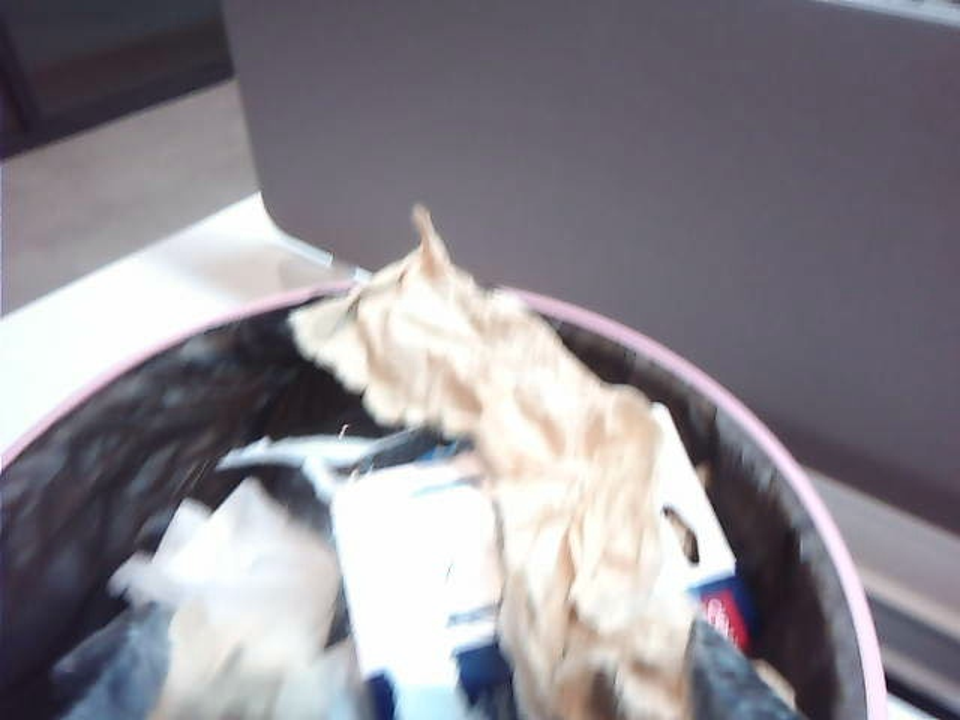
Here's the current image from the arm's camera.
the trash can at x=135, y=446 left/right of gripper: left
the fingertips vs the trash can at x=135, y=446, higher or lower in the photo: lower
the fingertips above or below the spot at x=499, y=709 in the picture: above
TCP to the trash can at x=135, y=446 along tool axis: 11.4 centimeters
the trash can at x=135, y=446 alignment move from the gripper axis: 11.0 centimeters to the left and 6.2 centimeters down
